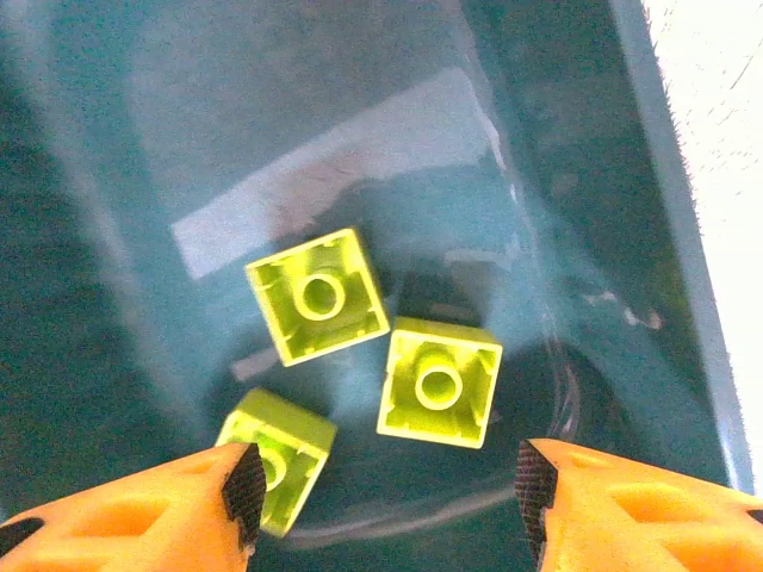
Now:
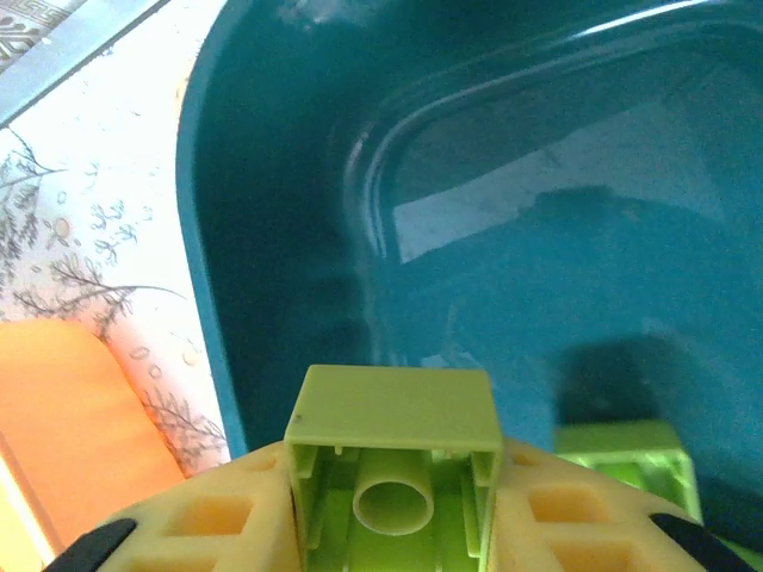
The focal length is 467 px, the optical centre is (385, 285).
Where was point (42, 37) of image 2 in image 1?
out of view
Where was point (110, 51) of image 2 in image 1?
out of view
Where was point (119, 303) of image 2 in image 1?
out of view
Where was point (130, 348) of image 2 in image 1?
out of view
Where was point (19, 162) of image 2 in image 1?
out of view
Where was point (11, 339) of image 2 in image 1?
out of view
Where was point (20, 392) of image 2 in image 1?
out of view
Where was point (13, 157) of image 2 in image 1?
out of view
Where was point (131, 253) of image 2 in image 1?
out of view
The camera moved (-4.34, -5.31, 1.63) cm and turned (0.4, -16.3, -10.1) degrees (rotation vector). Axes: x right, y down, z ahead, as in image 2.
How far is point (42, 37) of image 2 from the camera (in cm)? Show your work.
In image 1: out of view, so can't triangulate
Depth by eye ≈ 21.4 cm
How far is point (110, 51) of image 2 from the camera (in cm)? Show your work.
In image 1: out of view, so can't triangulate
Depth by eye ≈ 19.0 cm
